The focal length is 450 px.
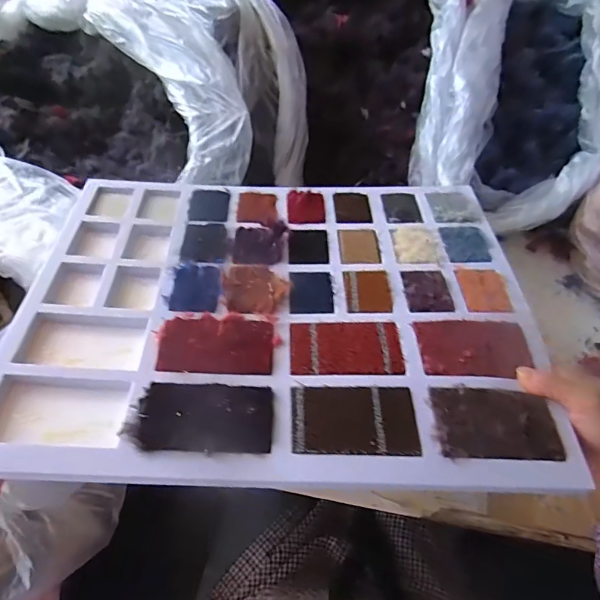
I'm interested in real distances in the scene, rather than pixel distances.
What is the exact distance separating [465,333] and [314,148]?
389mm

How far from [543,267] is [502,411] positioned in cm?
34.5

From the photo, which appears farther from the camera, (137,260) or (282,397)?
(137,260)

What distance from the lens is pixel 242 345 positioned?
354 millimetres

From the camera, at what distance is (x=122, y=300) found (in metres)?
0.390

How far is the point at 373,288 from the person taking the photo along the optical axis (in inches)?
16.19

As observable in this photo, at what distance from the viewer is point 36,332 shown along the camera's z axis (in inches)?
13.99

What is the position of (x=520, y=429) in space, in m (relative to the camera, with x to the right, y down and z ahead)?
(0.157, 0.094, 0.318)

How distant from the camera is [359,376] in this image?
0.340 metres

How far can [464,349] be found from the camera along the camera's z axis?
360mm

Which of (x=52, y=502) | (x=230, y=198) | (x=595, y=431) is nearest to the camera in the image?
(x=595, y=431)

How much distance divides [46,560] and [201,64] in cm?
53.7

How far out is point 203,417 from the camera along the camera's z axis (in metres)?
0.303

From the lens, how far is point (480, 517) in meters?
0.413

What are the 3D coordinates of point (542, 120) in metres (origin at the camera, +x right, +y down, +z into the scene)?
(0.303, -0.220, 0.606)

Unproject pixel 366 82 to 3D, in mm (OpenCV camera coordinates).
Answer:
(91, -293, 666)

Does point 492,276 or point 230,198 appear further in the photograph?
point 230,198

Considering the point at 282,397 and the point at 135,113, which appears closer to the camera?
the point at 282,397

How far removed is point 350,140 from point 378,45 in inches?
6.20

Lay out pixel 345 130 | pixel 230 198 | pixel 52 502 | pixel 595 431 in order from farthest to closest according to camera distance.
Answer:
pixel 345 130, pixel 230 198, pixel 52 502, pixel 595 431

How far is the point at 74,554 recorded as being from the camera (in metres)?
0.410

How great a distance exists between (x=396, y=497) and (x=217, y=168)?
41.3 centimetres

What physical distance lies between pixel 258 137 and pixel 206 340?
0.337 metres
